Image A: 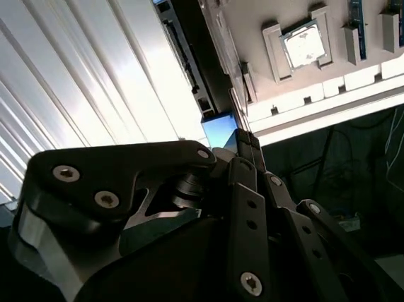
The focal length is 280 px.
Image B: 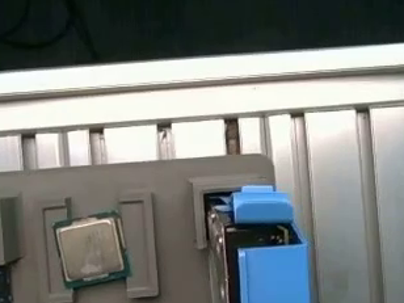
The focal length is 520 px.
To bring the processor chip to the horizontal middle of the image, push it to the right.
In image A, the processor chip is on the right.
